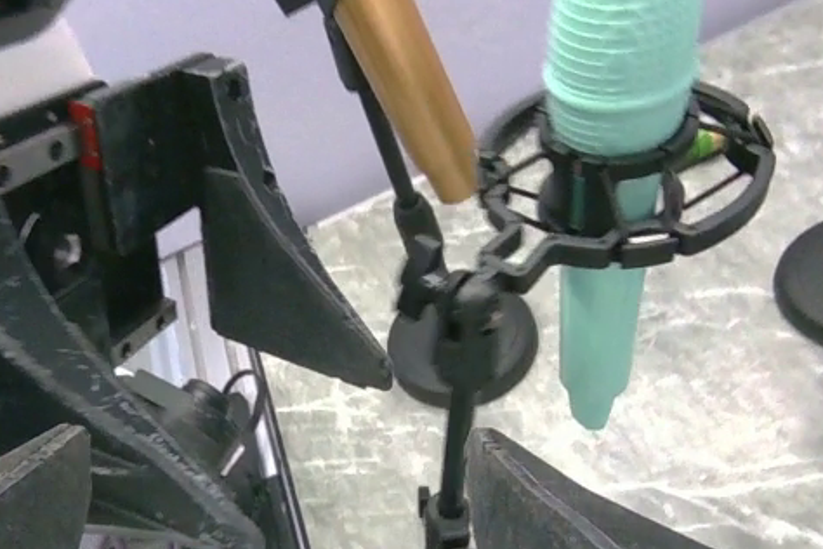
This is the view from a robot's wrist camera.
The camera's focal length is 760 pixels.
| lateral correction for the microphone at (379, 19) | right |
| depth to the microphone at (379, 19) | 31.3 cm |
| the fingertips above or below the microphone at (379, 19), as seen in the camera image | below |
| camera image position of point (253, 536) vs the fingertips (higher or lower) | lower |
